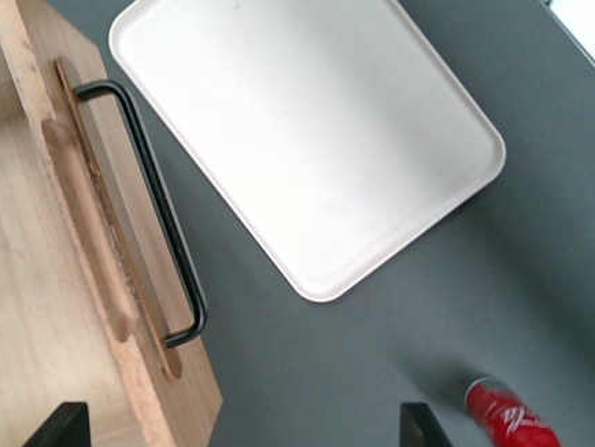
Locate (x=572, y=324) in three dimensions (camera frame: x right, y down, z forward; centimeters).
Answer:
(30.1, 11.1, 59.0)

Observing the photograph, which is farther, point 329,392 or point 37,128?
point 329,392

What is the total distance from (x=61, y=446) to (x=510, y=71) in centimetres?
58.1

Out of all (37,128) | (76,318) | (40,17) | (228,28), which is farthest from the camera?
(228,28)

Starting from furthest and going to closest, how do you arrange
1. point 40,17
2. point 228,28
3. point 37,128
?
1. point 228,28
2. point 40,17
3. point 37,128

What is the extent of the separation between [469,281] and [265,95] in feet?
0.992

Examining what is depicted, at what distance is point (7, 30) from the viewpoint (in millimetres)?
273

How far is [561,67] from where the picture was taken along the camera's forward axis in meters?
0.579

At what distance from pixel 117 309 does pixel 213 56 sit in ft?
1.206

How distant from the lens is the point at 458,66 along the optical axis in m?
0.578

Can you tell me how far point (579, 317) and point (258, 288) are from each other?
0.354m

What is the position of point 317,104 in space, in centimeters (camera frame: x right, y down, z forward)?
(2.1, -12.9, 57.7)

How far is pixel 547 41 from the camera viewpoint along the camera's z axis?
0.578 metres

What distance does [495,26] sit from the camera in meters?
0.577

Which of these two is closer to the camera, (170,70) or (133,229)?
(133,229)

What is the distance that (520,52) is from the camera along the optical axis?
578 mm

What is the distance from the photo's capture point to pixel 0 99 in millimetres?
365

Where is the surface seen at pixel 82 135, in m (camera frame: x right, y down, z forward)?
(-0.126, -0.052, 0.303)

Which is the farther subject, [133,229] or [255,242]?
[255,242]

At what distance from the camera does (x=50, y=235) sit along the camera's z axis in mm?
372

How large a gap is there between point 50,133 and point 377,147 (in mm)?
374

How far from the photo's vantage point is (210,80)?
0.575 m

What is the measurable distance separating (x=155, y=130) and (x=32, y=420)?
321 millimetres
